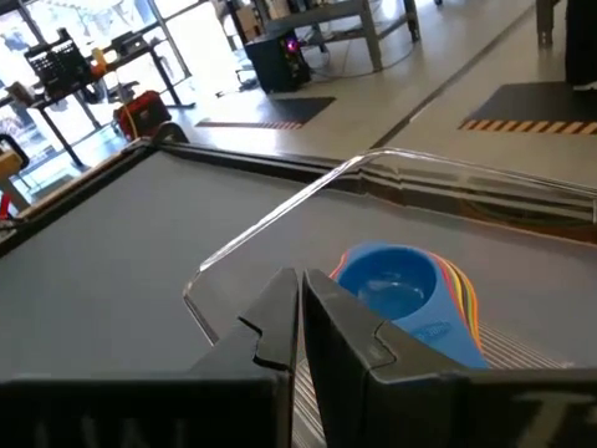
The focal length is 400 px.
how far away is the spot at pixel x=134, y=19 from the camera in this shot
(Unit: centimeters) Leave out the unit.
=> 347.4
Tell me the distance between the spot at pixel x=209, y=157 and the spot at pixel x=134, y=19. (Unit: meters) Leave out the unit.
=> 3.502
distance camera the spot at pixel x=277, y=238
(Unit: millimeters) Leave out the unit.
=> 396
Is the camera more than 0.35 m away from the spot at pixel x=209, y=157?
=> Yes
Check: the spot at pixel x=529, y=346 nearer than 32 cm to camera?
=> Yes
